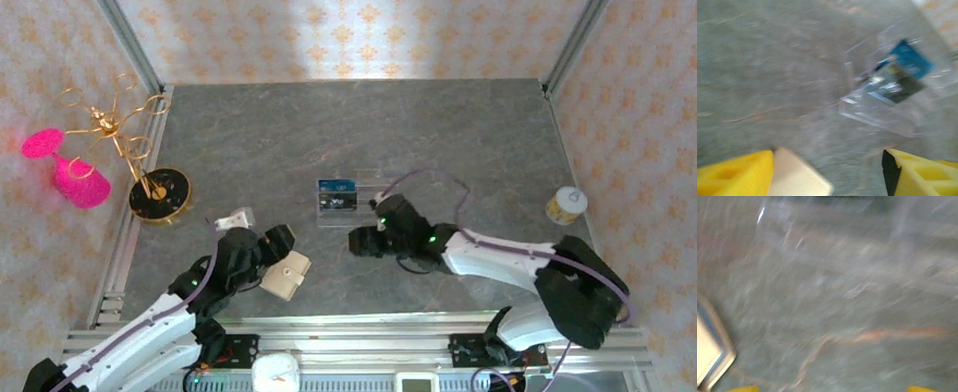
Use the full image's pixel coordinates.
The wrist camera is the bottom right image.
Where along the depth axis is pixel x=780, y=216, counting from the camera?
about 0.210 m
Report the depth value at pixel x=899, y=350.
about 0.144 m
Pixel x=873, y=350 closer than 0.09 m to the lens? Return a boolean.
false
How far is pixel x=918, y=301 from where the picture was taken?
about 0.144 m
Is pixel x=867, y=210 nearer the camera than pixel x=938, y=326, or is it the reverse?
pixel x=938, y=326
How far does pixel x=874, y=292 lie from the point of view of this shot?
about 0.158 m
